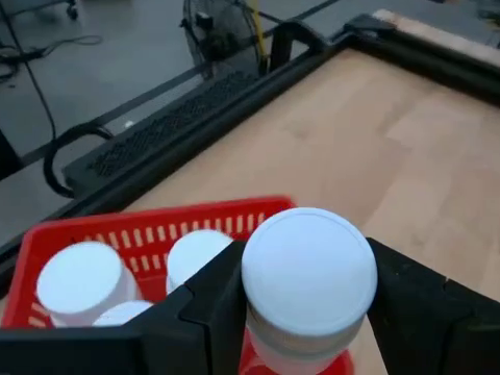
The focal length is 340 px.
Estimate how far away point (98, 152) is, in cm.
69.1
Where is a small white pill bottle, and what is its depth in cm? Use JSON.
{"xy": [309, 273], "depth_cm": 9.1}
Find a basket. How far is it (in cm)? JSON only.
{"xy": [146, 231], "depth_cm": 20.5}
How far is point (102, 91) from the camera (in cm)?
187.7
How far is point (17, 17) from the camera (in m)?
2.35
